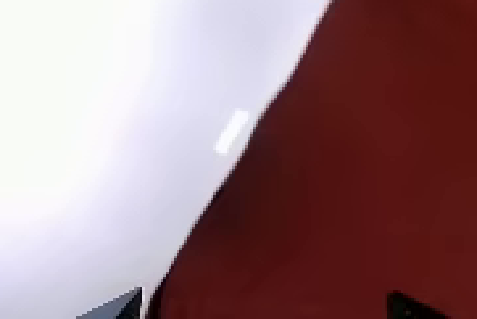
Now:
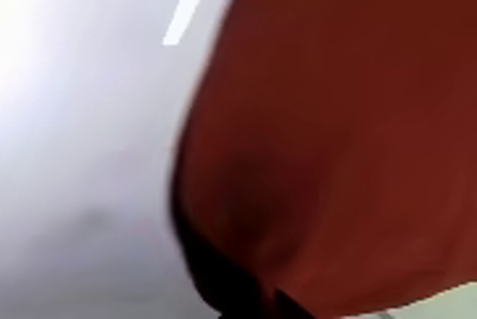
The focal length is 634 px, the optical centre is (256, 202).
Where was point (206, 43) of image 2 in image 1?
[245, 131]
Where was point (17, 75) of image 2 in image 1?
[129, 136]
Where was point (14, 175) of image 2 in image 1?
[116, 198]
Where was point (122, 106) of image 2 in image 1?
[187, 164]
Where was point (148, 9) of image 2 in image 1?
[211, 106]
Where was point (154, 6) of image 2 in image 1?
[214, 104]
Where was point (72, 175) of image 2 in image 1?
[149, 205]
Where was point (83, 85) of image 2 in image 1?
[165, 147]
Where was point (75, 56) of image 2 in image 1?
[164, 129]
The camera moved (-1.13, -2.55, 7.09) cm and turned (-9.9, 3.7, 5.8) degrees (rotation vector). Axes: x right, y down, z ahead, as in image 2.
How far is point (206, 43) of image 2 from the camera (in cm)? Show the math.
Match in image 1: (245, 131)
Lens distortion: small
Corrected for the turn = (245, 131) rotated by (9.9, -3.7, -5.8) degrees = (190, 20)
Disparity in y = 20 − 43 = -23 px
Pixels from centre = 20 − 202 = -182 px
Depth = (focal length × move down − pixels from centre × move ahead) ÷ disparity = (634 × (-2.55) − (-182) × 7.09) ÷ (-23) = (-1616.7 − (-1290.38)) ÷ (-23) = -326.32 ÷ (-23) = 14.2 cm
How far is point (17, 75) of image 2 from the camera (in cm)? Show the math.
Match in image 1: (129, 136)
Lens distortion: small
Corrected for the turn = (129, 136) rotated by (9.9, -3.7, -5.8) degrees = (69, 36)
Disparity in x = 69 − 17 = 52 px
Pixels from centre = 69 − 256 = -187 px
Depth = (focal length × move right − pixels from centre × move ahead) ÷ disparity = (634 × (-1.13) − (-187) × 7.09) ÷ 52 = (-716.42 − (-1325.83)) ÷ 52 = 609.41 ÷ 52 = 11.7 cm
